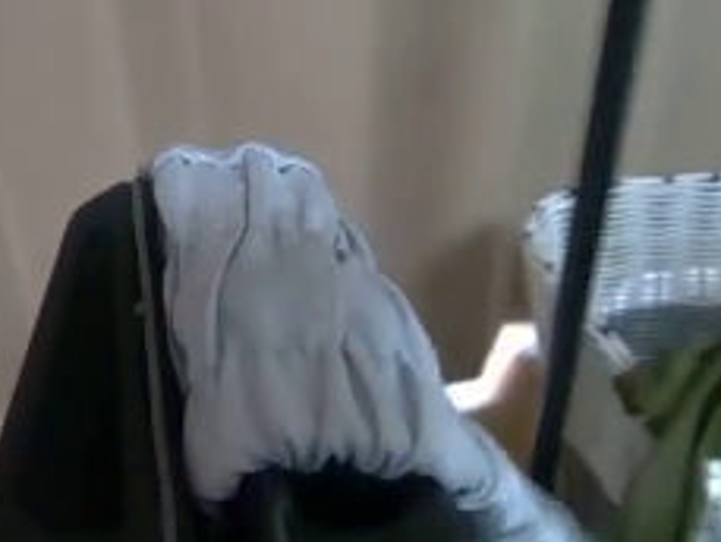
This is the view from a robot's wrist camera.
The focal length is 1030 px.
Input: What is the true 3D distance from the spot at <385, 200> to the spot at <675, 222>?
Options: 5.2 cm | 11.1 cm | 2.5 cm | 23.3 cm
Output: 23.3 cm
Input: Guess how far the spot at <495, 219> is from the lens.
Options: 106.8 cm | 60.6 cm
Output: 106.8 cm
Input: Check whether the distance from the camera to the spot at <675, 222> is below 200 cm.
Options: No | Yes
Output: Yes
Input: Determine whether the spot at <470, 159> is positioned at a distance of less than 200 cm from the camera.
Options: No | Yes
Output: Yes
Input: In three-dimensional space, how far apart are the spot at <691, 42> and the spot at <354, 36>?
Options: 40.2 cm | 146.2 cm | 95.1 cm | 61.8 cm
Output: 40.2 cm
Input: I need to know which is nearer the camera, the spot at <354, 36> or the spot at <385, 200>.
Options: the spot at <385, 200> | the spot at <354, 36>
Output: the spot at <354, 36>
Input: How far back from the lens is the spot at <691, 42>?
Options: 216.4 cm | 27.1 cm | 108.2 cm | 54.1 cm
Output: 108.2 cm
